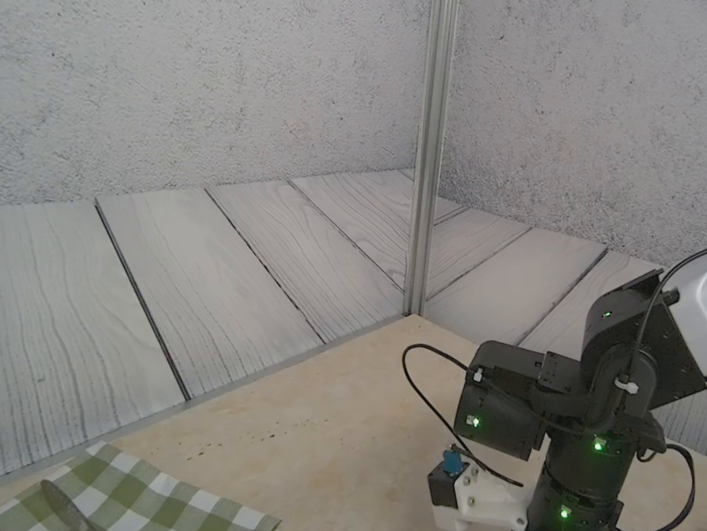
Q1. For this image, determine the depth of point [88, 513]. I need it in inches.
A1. 19.2 in.

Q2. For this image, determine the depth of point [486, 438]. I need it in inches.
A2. 13.8 in.

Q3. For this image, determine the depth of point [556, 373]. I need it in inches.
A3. 13.1 in.

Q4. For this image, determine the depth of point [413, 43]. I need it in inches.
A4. 32.4 in.

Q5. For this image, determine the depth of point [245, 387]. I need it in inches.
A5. 27.4 in.

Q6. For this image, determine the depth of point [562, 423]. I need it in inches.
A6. 12.8 in.

